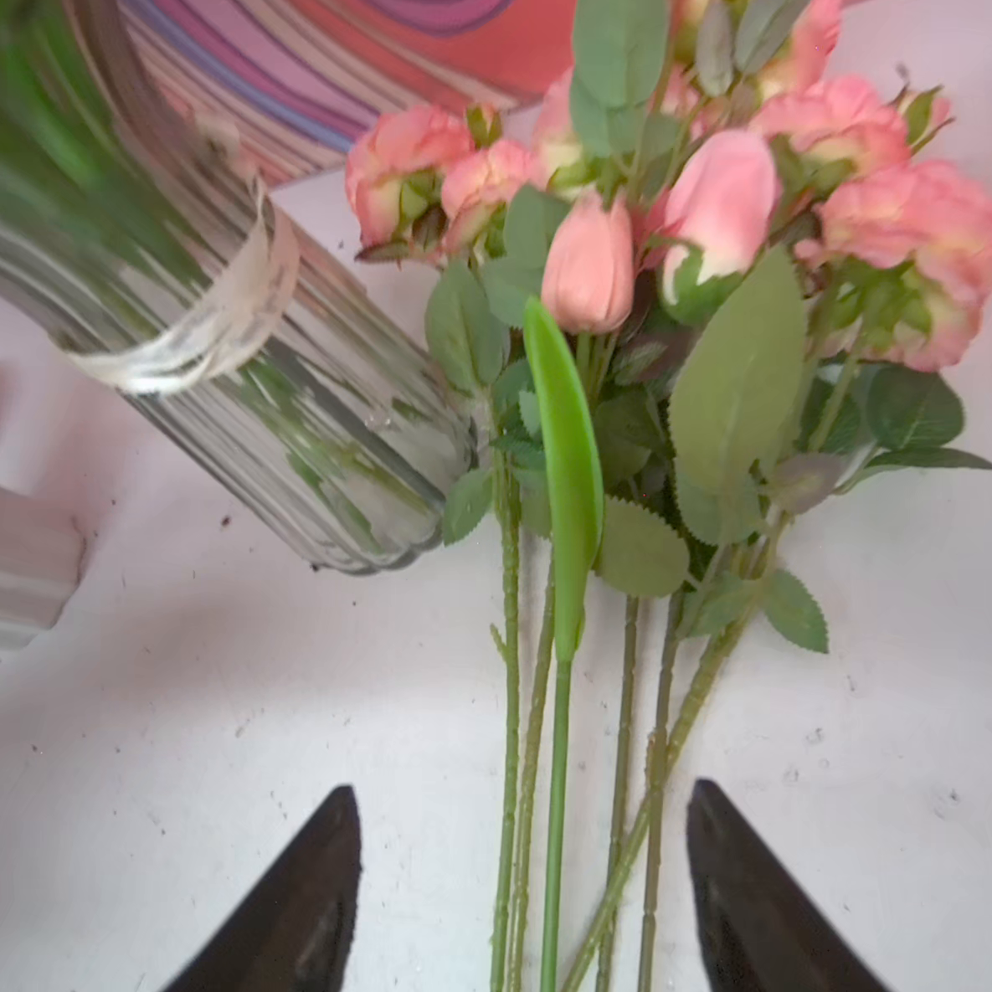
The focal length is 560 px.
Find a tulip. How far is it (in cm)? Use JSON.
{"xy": [586, 292], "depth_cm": 20.1}
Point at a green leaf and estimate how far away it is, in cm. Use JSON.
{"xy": [793, 609], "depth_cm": 20.4}
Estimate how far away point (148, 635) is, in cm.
29.8
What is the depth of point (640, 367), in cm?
22.3
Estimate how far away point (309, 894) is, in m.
0.072
